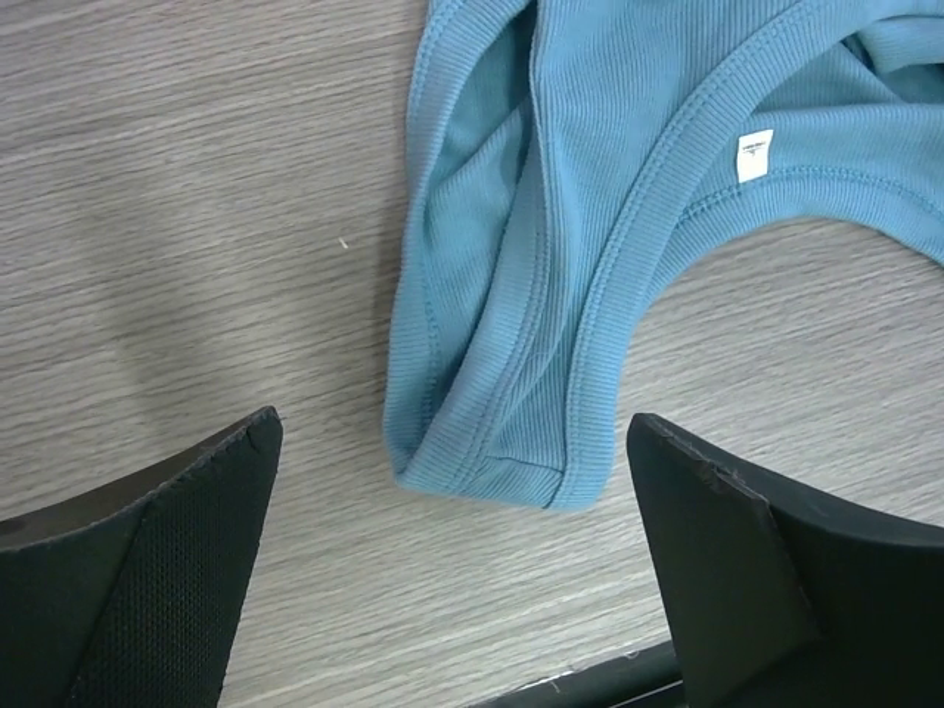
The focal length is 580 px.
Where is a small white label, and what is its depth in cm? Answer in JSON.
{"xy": [752, 146], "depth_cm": 19.0}
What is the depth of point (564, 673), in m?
0.216
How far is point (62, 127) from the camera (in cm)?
17.7
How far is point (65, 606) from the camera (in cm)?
6.8
